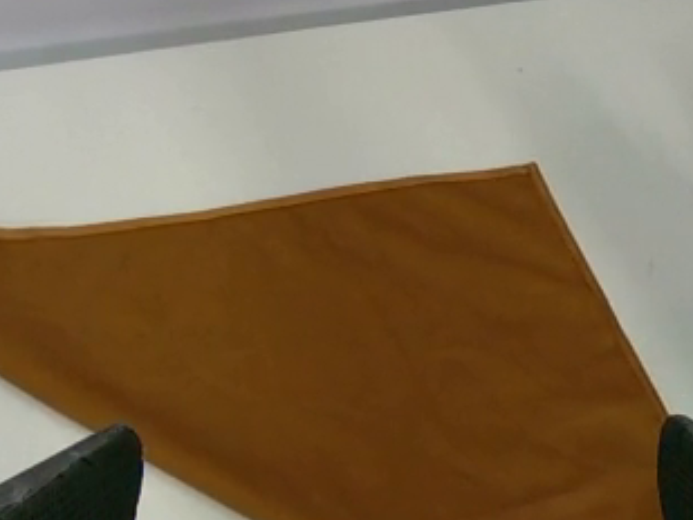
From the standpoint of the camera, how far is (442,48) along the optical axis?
0.718 m

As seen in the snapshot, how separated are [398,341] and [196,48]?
11.21 inches

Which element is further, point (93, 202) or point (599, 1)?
point (599, 1)

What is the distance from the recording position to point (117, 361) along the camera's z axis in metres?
0.511

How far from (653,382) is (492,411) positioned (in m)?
0.117

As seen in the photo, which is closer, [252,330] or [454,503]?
[454,503]

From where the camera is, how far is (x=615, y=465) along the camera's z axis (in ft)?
1.696

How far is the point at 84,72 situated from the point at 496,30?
0.331 meters

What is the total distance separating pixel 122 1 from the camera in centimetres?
66.7

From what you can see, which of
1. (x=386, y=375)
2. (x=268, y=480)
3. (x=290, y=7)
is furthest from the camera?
(x=290, y=7)

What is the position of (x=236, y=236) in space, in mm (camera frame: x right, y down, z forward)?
(-70, -14, 576)

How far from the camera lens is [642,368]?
56.1cm

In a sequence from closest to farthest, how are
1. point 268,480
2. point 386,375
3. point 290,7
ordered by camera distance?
point 268,480, point 386,375, point 290,7

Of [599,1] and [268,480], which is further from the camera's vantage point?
[599,1]

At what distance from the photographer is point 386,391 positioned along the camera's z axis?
52.4cm

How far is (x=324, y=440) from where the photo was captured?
1.637 ft

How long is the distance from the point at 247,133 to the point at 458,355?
22.1cm

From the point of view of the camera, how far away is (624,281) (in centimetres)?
60.5

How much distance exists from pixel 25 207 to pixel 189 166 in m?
0.107

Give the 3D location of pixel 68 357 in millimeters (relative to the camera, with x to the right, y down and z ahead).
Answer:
(-158, 56, 508)

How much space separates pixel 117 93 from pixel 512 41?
0.320m

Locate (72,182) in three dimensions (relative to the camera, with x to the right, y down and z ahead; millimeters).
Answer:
(-176, -49, 585)

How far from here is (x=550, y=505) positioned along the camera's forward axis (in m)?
0.496
